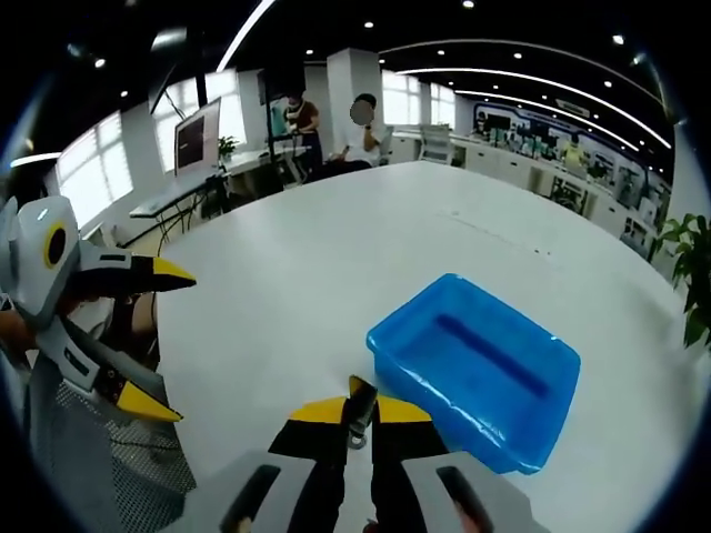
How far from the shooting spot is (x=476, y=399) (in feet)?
0.563

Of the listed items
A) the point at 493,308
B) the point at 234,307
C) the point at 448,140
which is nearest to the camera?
the point at 493,308

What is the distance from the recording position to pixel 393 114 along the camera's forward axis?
4.221 meters

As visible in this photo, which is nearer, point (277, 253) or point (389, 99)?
point (277, 253)

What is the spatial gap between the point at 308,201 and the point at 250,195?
2141 mm

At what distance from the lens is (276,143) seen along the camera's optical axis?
1.839 metres

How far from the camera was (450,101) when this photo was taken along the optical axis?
4.460 m

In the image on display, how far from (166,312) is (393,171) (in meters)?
0.818

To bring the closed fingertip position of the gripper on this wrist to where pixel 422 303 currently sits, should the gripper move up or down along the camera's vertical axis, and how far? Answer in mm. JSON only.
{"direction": "up", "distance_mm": 42}

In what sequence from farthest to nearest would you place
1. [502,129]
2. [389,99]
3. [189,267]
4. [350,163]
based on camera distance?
1. [389,99]
2. [502,129]
3. [350,163]
4. [189,267]

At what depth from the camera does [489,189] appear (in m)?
0.651

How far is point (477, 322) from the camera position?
213 millimetres

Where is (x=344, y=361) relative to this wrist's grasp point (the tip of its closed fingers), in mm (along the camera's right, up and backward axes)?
(-17, -15, -93)

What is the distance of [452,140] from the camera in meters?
2.292

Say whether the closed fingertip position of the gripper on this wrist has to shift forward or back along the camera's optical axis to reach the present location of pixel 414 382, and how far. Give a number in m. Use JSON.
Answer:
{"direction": "forward", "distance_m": 0.022}

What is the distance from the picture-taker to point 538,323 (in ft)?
0.763

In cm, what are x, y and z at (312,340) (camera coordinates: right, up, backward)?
(-4.8, -6.1, -23.9)

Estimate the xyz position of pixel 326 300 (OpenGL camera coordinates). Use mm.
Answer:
(-40, -22, -286)

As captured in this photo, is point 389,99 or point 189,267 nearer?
point 189,267

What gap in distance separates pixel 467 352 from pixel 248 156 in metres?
2.706

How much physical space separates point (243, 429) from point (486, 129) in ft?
18.228

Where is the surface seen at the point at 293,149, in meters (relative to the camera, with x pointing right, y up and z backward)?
(-0.596, 1.225, -1.856)

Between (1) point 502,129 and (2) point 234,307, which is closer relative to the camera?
(2) point 234,307

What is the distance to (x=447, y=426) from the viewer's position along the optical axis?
0.146 m

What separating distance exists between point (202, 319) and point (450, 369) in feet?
1.000

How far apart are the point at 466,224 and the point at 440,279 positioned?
0.917ft

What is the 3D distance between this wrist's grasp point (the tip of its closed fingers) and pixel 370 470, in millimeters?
81
